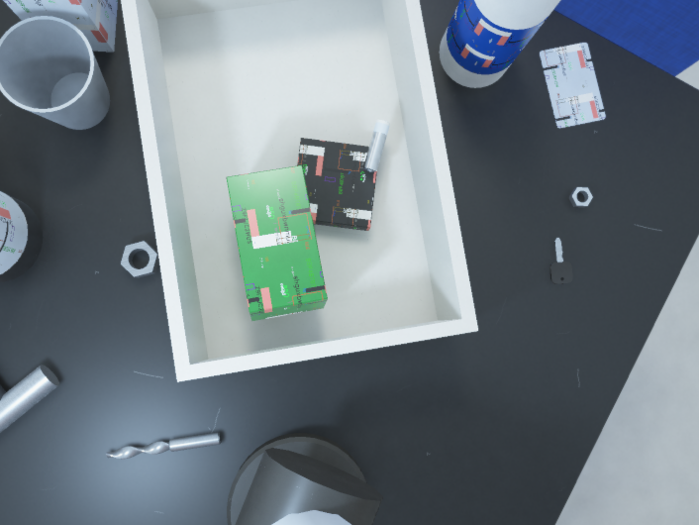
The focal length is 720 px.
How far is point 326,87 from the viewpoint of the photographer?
0.755 metres

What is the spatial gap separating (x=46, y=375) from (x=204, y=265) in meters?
0.184

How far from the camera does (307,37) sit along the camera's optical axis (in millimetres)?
759

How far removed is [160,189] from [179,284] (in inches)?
3.27

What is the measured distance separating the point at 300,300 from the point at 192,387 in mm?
172

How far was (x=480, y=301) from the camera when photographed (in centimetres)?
74.7

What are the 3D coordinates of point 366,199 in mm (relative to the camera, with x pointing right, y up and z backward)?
(17, 63, -722)

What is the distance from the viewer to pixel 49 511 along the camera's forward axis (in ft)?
2.305

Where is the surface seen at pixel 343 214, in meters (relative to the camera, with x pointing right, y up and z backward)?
(-0.006, 0.048, -0.720)

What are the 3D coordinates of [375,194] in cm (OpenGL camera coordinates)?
(2.7, 7.0, -74.8)

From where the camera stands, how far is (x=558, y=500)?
73.4 cm

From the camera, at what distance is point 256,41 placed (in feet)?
2.478

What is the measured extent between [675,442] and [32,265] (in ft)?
4.322

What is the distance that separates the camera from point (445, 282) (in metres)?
0.671

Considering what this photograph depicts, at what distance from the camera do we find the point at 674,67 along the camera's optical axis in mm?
1155

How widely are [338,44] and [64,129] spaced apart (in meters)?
0.295

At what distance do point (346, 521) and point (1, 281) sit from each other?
42.5 cm

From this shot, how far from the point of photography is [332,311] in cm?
73.4
